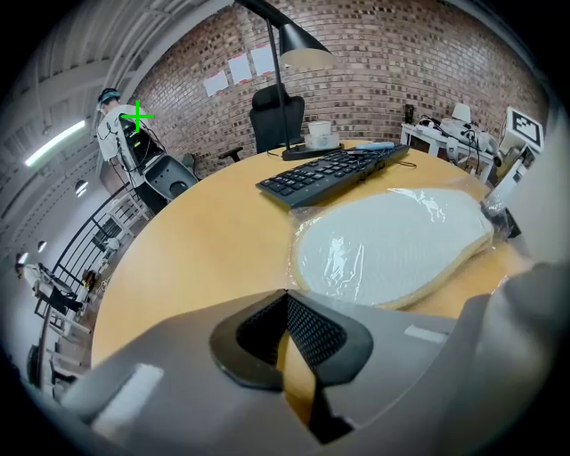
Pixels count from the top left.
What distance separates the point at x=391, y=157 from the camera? I'd estimate 23.7 cm.
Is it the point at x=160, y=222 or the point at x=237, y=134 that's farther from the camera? The farther one is the point at x=237, y=134.
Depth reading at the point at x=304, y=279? That's 11.9 cm.
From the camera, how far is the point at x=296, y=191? 18.8 cm from the camera.
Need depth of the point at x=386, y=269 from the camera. The camera is 10.0 cm from the point at x=386, y=269.
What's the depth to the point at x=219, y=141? It's roughly 151.8 cm from the lens.
